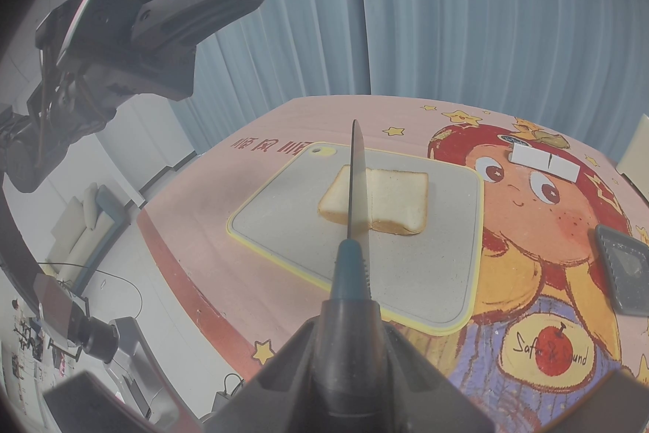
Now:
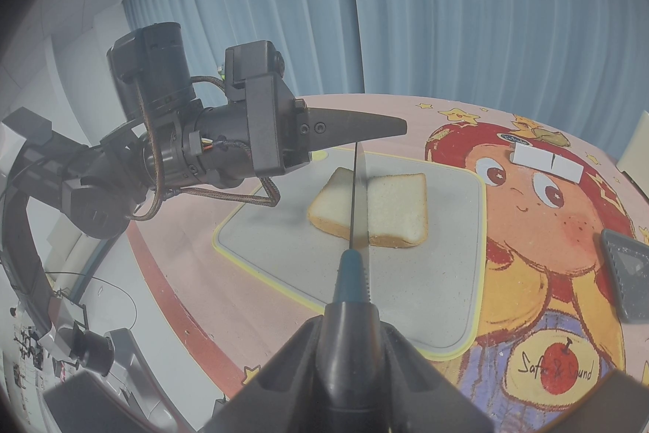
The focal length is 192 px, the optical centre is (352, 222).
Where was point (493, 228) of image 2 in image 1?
[490, 220]
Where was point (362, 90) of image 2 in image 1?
[368, 91]
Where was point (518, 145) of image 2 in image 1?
[517, 146]
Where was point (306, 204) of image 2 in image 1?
[316, 197]
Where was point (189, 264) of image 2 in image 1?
[203, 249]
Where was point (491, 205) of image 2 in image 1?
[488, 200]
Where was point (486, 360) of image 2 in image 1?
[482, 337]
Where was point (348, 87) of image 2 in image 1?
[354, 89]
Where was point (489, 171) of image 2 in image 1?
[488, 168]
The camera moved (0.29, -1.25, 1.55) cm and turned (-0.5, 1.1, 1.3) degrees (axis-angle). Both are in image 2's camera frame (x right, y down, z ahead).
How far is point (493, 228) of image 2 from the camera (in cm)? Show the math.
Same point in image 1: (490, 220)
Lens distortion: too large to triangulate
Depth ≈ 15.4 cm
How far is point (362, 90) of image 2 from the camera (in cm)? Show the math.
Same point in image 1: (368, 91)
Lens distortion: too large to triangulate
Depth ≈ 87.8 cm
